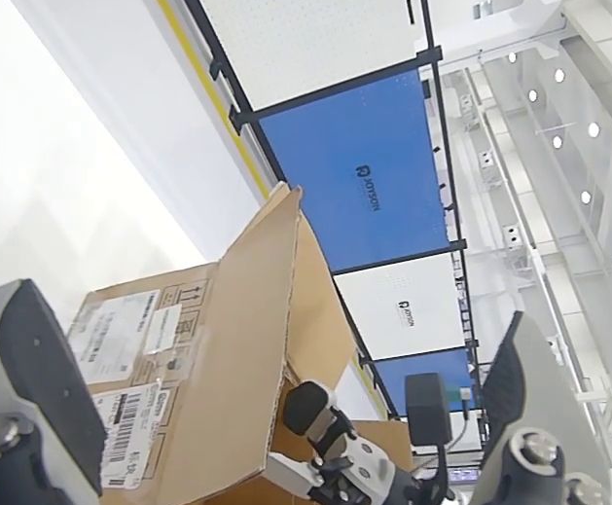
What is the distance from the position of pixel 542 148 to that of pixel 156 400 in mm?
8374

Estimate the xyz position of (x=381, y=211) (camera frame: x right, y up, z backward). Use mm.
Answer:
(515, 273, -3224)

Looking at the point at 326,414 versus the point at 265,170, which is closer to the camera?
the point at 326,414

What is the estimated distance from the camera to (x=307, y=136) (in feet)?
9.271

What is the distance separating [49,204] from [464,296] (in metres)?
3.723

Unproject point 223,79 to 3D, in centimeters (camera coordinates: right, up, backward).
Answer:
(-46.7, 97.7, -268.0)

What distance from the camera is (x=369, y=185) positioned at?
3.074 meters

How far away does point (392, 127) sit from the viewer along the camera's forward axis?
2781 mm

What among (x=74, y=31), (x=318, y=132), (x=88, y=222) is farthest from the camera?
(x=318, y=132)

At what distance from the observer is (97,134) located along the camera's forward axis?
0.557 metres

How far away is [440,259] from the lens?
3548 mm

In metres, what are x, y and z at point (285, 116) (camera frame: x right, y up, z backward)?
(-0.117, 0.780, -2.738)

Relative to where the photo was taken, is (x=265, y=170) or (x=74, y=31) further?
(x=265, y=170)

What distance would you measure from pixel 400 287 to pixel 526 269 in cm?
393.3

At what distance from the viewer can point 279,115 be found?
2.729 m

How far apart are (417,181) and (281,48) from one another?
46.49 inches

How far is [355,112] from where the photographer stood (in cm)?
271.5

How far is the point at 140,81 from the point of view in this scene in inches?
73.94

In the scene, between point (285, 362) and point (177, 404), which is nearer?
point (177, 404)

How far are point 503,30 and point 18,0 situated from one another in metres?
6.523

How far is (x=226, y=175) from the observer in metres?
2.508

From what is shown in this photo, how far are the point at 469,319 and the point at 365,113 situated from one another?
7.090 ft

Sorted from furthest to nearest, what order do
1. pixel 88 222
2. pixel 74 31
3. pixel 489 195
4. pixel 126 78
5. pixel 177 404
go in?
pixel 489 195, pixel 126 78, pixel 74 31, pixel 88 222, pixel 177 404
